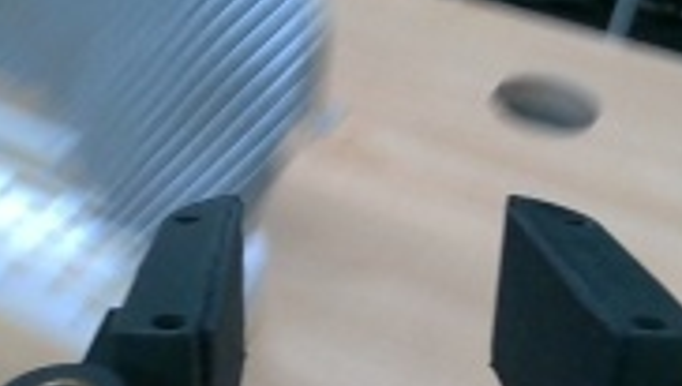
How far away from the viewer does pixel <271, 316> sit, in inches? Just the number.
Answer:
10.7
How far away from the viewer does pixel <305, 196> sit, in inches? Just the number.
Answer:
12.7
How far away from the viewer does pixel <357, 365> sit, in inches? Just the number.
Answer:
10.2
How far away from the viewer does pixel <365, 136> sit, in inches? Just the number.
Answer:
14.2
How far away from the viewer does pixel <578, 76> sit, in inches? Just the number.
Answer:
16.5
